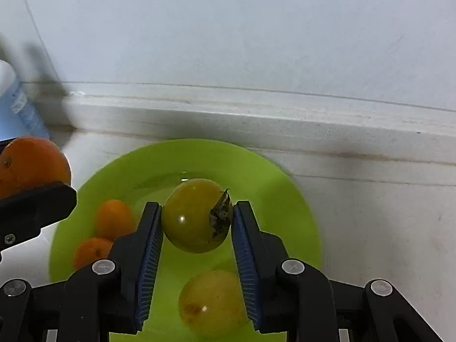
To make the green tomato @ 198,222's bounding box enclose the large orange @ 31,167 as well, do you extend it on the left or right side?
left
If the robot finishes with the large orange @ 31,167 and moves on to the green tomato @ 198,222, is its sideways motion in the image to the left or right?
right
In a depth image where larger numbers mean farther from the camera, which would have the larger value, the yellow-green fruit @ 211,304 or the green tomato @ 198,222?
the yellow-green fruit
